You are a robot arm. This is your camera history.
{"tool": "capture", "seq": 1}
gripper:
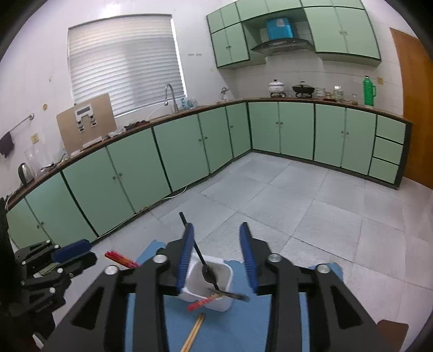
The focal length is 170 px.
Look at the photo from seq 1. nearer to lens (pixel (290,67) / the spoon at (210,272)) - The spoon at (210,272)
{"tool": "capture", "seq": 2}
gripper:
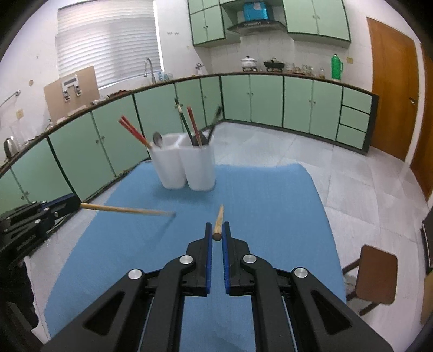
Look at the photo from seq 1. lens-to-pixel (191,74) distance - 195.7 centimeters
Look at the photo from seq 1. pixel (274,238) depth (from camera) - 103.0 centimeters
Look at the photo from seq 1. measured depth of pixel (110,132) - 124.2 centimeters
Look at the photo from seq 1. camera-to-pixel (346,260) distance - 71.3 centimeters
